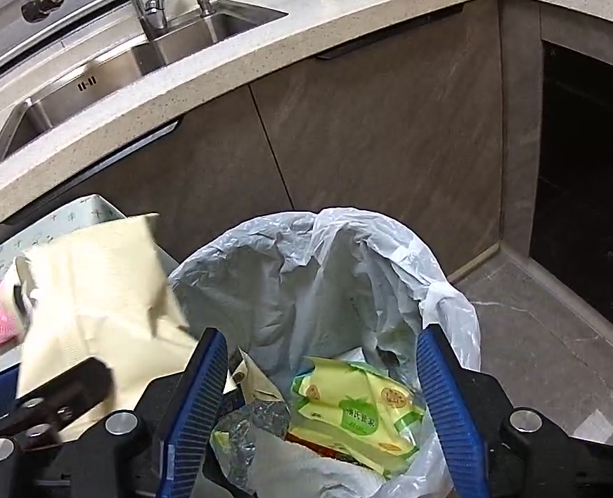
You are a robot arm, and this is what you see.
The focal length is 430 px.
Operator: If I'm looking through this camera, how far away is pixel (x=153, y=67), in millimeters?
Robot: 900 mm from the camera.
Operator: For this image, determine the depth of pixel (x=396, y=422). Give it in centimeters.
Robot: 32.0 cm or so.
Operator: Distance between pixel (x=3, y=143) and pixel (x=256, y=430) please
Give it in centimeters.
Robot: Estimated: 69.9 cm.
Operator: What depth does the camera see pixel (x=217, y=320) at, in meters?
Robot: Somewhere near 0.389 m.
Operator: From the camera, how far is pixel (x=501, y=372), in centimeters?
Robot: Pixel (x=501, y=372) sits about 92.9 cm away.
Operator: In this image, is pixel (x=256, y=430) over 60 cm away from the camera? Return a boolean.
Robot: False
